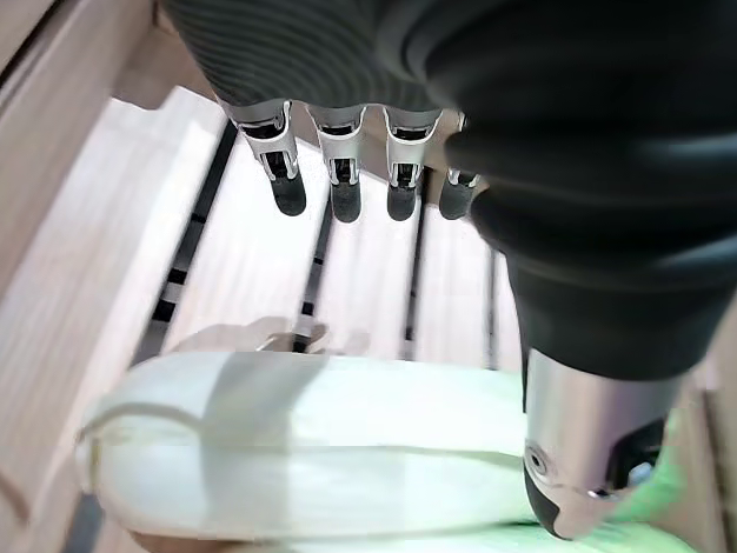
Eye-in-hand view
Work out how far the surface at (188, 225) is from the surface at (284, 18). I need it in centimetres. 23.3
Which lies at a shorter distance from the camera: the surface at (304, 22) or the surface at (259, 448)? surface at (304, 22)
Does the surface at (188, 225) or the surface at (510, 342) sit farther from the camera? surface at (510, 342)
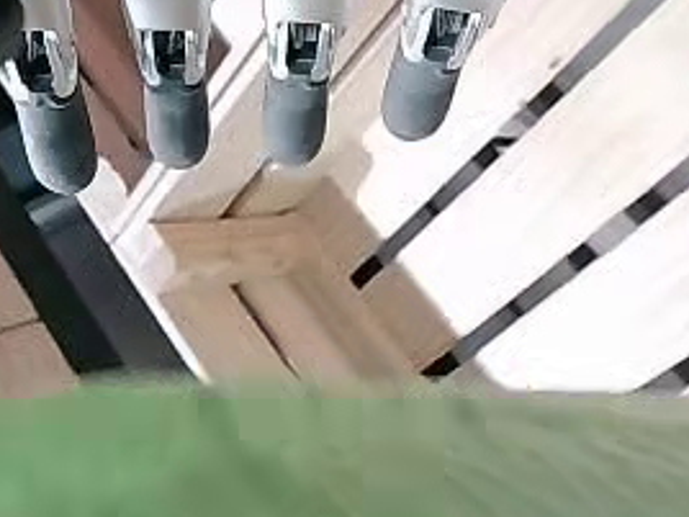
Work out how far the surface at (338, 471) is from the surface at (65, 145). I need it in centimetres. 10.9
Which lies at a shorter distance from the camera: the surface at (235, 405) or the surface at (656, 63)? surface at (235, 405)
Does the surface at (559, 16) or the surface at (65, 145) sit farther from the camera? surface at (559, 16)
